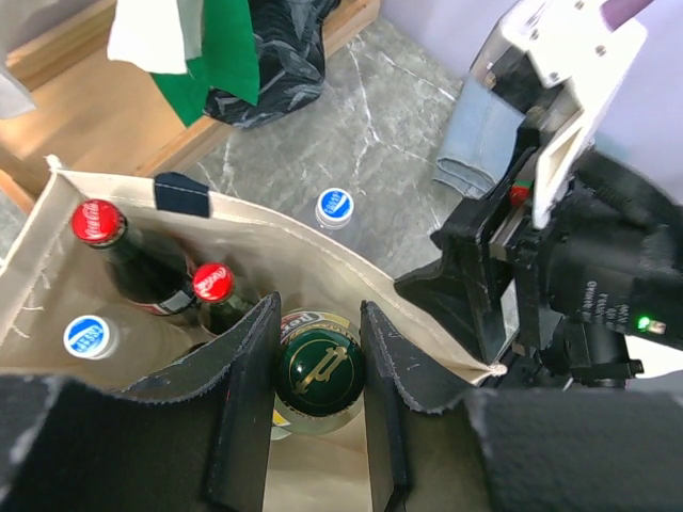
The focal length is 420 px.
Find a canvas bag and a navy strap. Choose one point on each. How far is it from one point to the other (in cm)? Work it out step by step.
Canvas bag: at (56, 277), depth ≈ 28.8 cm
Navy strap: at (178, 194), depth ≈ 28.3 cm
Gap across the image ≈ 10.5 cm
Depth gap = 28.8 - 28.3 = 0.5 cm
Distance = √(gap across the image² + depth gap²) = √(10.5² + 0.5²) = 10.5 cm
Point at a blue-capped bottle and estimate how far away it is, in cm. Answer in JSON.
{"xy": [331, 213], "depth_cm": 34.3}
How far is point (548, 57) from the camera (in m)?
0.12
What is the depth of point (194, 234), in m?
0.34
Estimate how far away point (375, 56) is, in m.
0.65
